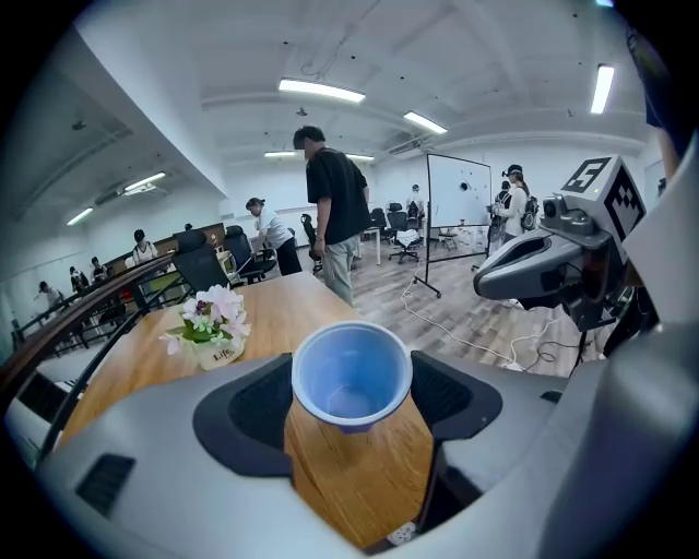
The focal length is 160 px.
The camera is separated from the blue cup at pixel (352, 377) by 0.1 metres.
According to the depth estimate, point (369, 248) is 5.0 metres from the camera.
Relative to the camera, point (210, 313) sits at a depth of 0.3 metres.
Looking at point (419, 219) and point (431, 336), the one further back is point (419, 219).
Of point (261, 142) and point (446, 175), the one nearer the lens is point (446, 175).
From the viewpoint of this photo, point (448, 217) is 1.9 metres away.
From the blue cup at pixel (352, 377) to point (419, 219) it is 4.1 metres.
